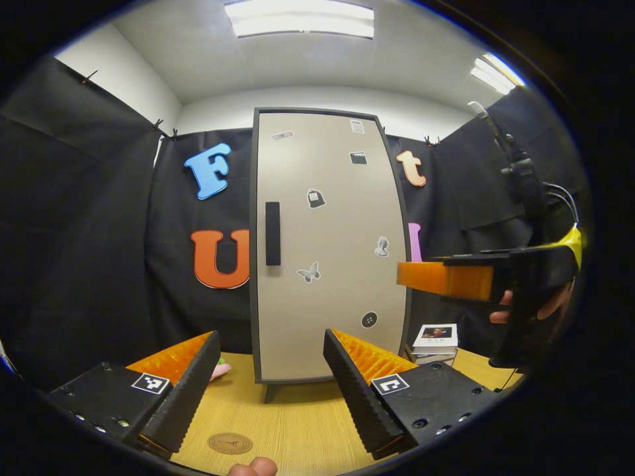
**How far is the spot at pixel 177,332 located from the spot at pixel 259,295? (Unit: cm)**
~71.9 cm

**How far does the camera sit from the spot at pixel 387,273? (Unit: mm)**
~484 mm

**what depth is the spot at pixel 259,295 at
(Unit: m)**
~0.415 m

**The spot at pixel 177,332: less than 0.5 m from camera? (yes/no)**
no

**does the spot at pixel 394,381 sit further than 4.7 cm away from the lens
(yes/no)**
yes

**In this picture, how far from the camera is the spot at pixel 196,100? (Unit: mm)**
~1516 mm

